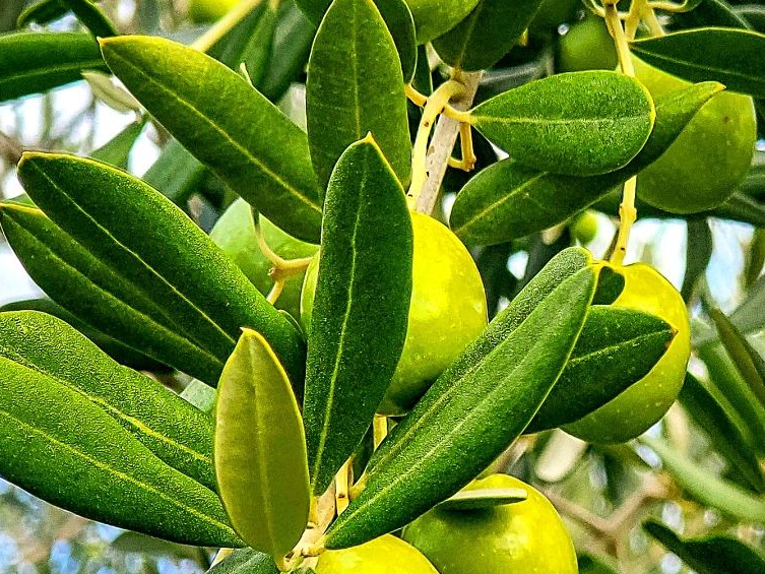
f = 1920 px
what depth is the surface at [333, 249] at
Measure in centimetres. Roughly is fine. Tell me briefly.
Roughly 20 centimetres from the viewpoint.
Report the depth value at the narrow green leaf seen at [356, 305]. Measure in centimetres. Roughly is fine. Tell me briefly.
20 centimetres.
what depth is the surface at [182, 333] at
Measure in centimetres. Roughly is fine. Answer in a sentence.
The depth is 22 centimetres.
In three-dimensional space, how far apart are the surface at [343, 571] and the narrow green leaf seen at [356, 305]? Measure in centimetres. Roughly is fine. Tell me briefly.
About 3 centimetres, straight-line.
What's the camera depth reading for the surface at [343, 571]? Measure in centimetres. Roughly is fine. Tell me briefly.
21 centimetres.
